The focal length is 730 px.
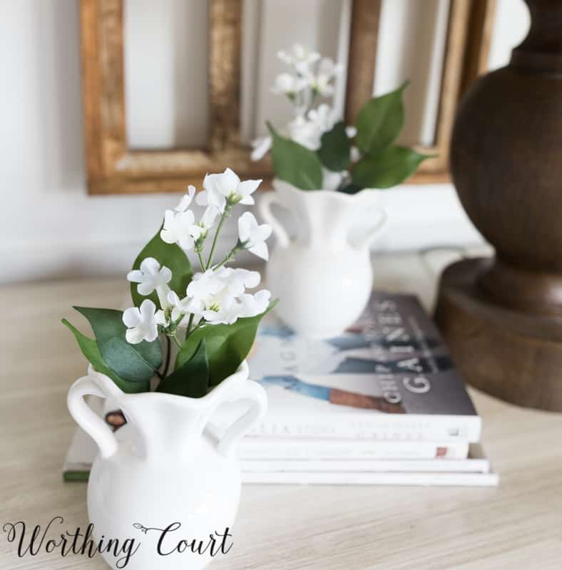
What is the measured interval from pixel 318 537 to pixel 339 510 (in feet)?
0.11

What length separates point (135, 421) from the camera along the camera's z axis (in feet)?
1.40

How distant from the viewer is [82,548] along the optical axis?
0.48 meters

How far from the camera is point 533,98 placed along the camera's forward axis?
0.63 m

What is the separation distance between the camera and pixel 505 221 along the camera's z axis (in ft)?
2.19

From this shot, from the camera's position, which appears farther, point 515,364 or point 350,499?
point 515,364

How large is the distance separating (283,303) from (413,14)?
418 mm

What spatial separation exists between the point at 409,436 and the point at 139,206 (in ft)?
1.50

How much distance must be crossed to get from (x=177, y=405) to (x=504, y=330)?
37 centimetres

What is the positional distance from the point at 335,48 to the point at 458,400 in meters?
0.46

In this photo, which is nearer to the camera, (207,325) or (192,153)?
(207,325)

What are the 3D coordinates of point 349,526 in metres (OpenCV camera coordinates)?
(0.05, 0.17, 0.52)

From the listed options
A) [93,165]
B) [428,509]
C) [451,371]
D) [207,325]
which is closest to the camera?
[207,325]

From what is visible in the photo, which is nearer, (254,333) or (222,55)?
(254,333)

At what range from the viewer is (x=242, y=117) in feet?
2.79

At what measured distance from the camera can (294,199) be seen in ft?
2.19

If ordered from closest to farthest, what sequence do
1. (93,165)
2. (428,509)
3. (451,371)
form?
(428,509) < (451,371) < (93,165)

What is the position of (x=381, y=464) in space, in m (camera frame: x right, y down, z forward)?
(0.08, 0.14, 0.56)

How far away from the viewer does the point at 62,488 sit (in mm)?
538

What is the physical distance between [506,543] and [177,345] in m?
0.27

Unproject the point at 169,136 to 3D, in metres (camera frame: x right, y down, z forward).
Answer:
(-0.13, -0.17, 0.84)

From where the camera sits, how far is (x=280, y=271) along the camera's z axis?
2.26 feet

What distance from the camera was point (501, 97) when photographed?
2.13 ft
